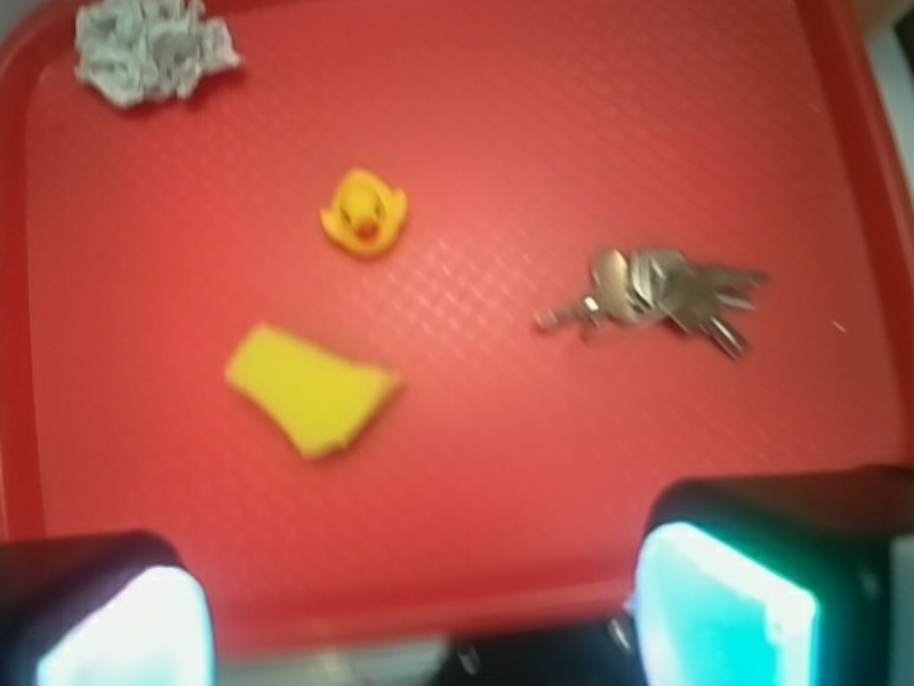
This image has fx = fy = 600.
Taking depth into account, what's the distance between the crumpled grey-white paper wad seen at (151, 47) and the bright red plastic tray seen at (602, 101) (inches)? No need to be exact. 8 inches
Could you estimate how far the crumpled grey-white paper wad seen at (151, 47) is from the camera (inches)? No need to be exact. 9 inches
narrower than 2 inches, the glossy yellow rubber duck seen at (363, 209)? yep
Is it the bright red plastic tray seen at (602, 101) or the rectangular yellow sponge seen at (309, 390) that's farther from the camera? the bright red plastic tray
